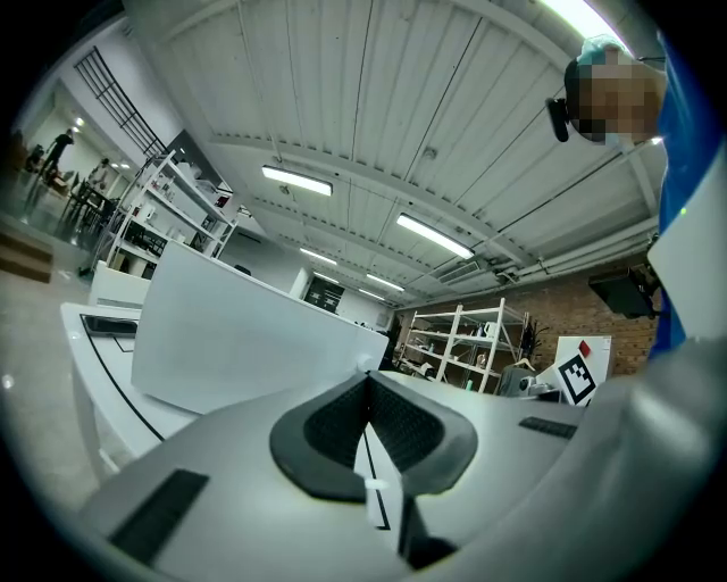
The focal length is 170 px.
- distance camera the surface at column 333, row 275
A: 2.29 m
B: 1.14 m
C: 4.59 m
- C
- Is the surface at column 318, row 249 out past 10 m from the camera?
A: No
B: Yes
- A
- the depth at the surface at column 248, row 300?
A: 0.08 m
B: 0.14 m
C: 0.25 m
- C
- Depth order question: does the surface at column 496, row 248 come after the surface at column 335, row 264 going away from the camera?
A: No
B: Yes
- A
- How far back from the lens is the surface at column 353, row 289?
A: 1.12 m
B: 0.55 m
C: 4.68 m
D: 2.29 m
- C
- Does the surface at column 267, row 244 lie beyond 2 m of the camera?
A: No
B: Yes
- B
